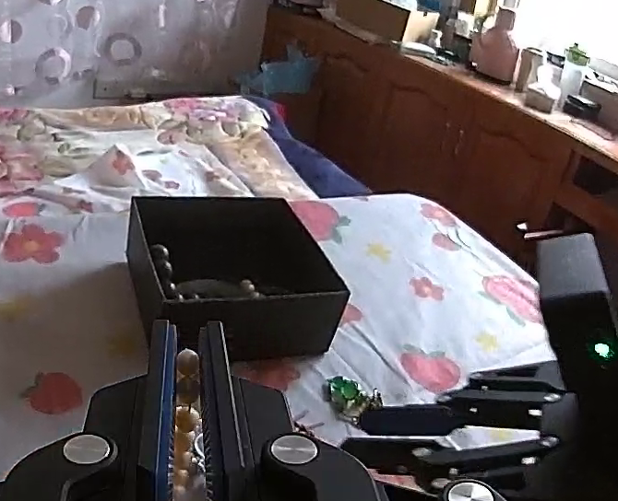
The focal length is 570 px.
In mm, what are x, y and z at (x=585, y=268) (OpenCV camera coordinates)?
(114, 9, 213)

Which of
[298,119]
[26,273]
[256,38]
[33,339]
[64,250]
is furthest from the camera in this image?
[256,38]

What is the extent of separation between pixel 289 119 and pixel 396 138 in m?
0.421

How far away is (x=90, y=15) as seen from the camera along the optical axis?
75.58 inches

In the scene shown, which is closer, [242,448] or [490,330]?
[242,448]

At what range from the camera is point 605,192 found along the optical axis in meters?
1.384

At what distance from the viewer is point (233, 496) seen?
0.260 feet

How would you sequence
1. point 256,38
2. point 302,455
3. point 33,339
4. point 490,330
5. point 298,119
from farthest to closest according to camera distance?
point 256,38 → point 298,119 → point 490,330 → point 33,339 → point 302,455

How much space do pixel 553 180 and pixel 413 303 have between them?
1150 millimetres

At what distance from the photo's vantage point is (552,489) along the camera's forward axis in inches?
8.04

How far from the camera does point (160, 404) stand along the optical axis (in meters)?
0.090

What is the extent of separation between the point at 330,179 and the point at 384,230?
78.7 centimetres

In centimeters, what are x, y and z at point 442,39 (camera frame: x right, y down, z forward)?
(52.3, -76.4, 197.7)

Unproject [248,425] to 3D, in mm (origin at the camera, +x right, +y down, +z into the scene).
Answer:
(-9, 30, 94)

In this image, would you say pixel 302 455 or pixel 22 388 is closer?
pixel 302 455

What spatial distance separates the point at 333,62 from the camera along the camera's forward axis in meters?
2.091

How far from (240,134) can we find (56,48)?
103.0cm

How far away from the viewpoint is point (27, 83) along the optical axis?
1917 mm

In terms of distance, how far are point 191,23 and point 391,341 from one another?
205.6 cm

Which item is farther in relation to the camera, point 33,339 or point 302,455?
point 33,339

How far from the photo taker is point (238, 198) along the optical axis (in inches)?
17.68

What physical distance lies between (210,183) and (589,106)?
1.233 m

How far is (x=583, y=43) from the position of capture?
1828mm
